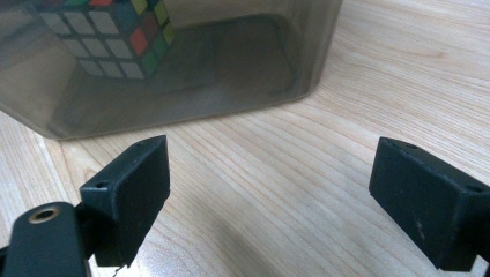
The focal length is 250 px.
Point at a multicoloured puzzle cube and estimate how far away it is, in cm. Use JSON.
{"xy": [114, 32], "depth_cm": 10.7}
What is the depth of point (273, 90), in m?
0.152
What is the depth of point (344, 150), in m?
0.141
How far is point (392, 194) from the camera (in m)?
0.084
